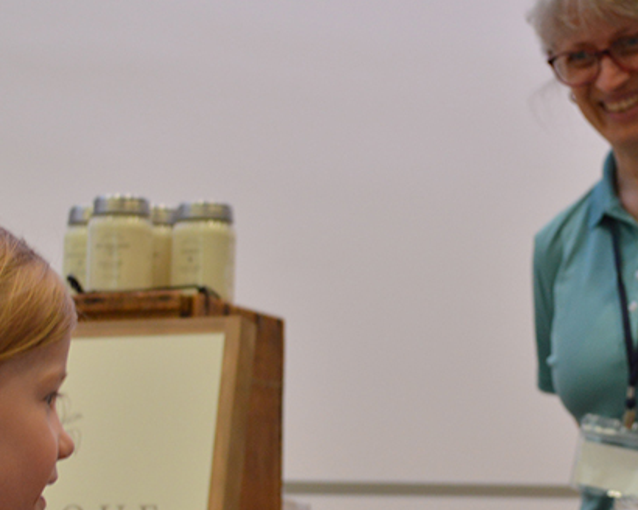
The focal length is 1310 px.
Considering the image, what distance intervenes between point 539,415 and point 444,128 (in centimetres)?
94

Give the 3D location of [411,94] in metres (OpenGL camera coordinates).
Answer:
(0.29, 0.50, -4.08)

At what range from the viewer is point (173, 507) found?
204cm

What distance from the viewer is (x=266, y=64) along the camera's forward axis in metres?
4.03

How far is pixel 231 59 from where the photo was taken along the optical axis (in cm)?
402

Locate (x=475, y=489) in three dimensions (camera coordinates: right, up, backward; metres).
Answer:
(0.47, -0.70, -3.90)

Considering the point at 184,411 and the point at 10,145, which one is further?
the point at 10,145

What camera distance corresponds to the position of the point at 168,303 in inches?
87.0

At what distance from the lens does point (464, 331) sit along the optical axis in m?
3.97

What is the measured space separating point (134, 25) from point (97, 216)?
70.2 inches

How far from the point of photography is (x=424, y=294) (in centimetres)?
398

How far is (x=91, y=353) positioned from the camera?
2.19 meters

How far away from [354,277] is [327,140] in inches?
16.8

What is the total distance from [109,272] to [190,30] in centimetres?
185

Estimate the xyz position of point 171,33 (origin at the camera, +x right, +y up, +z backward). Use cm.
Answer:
(-44, 66, -400)

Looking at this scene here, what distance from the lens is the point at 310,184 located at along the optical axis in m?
3.99

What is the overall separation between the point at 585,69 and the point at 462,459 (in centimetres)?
192

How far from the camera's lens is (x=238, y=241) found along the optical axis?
397cm

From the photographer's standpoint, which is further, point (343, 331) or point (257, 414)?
point (343, 331)

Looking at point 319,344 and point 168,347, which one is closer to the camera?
point 168,347

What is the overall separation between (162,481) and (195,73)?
2.12m
